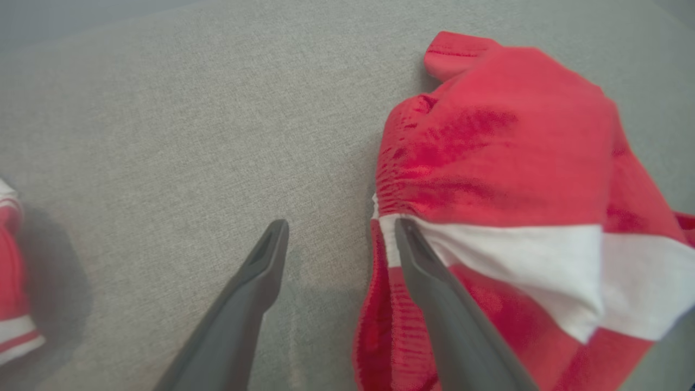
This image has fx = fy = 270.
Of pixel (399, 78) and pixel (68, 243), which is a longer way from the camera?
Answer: Pixel (399, 78) lies farther out.
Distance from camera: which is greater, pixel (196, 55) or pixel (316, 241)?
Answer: Pixel (196, 55) is further away.
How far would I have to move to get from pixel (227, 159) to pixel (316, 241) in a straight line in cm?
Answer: It comes to 7.4 centimeters.
